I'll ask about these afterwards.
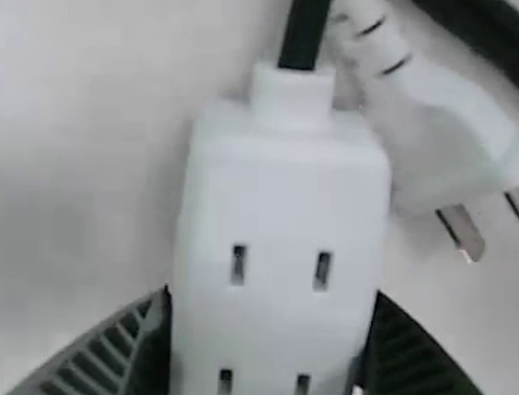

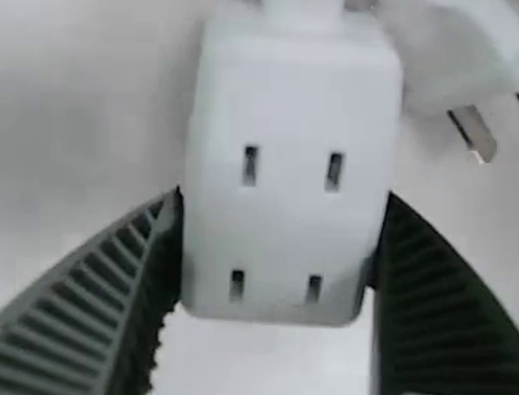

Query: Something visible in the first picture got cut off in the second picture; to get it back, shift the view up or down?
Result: Up.
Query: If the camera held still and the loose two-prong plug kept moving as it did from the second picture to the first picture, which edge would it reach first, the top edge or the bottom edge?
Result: The bottom edge.
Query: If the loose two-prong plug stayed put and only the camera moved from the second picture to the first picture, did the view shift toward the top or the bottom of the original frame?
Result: The top.
